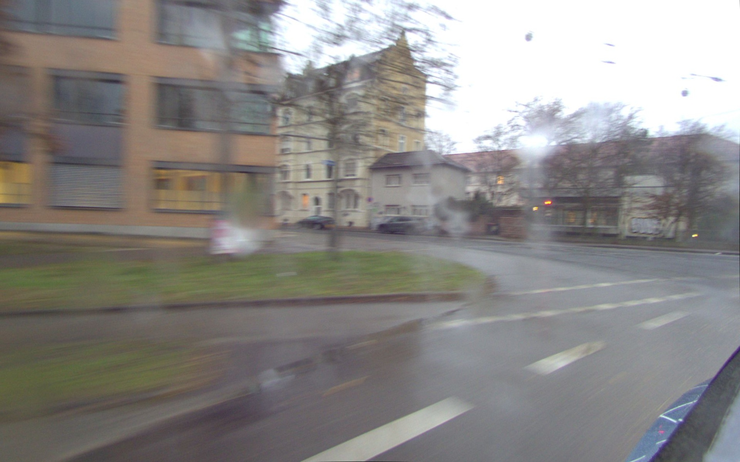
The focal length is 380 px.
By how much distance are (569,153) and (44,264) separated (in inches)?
1324

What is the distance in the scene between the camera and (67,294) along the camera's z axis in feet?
19.3

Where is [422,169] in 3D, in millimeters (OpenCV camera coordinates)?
(5621, -5391, 37658)

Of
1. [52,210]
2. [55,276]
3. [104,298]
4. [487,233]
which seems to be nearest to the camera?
[104,298]

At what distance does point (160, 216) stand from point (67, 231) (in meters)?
3.81

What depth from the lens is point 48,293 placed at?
19.5 ft

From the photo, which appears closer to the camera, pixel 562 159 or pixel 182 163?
pixel 182 163

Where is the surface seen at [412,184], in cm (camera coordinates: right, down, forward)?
(476, -410, 3838)

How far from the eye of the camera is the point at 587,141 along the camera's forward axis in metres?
33.3

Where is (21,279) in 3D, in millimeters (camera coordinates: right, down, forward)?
(-6092, 908, 6791)

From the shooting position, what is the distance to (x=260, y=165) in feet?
56.0

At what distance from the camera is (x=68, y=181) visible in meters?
16.2

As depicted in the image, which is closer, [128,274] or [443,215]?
[128,274]

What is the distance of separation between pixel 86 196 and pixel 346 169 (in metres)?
29.2

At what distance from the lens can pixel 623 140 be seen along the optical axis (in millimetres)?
28241

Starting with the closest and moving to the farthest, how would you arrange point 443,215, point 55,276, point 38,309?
1. point 38,309
2. point 55,276
3. point 443,215

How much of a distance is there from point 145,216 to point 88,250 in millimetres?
5248

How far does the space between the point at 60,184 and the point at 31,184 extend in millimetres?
1074

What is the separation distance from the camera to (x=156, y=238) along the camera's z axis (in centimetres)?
1566

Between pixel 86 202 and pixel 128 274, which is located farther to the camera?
pixel 86 202

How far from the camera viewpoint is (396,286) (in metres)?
7.68

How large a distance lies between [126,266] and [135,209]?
9280mm

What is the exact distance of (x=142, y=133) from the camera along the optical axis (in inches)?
650
